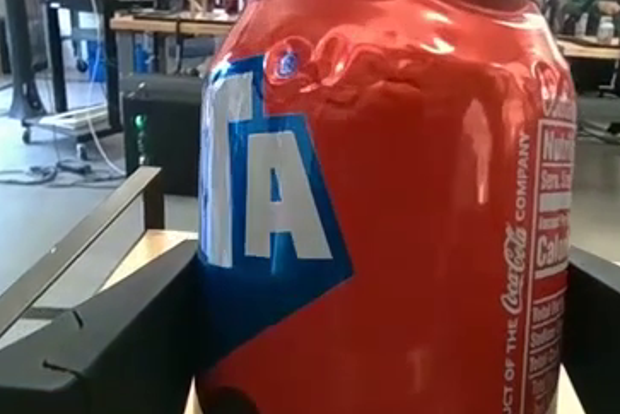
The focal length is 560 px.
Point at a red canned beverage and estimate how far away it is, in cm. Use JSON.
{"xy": [386, 158], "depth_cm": 7.2}
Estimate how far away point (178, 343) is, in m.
0.09
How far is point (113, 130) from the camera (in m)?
3.41
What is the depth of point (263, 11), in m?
0.08
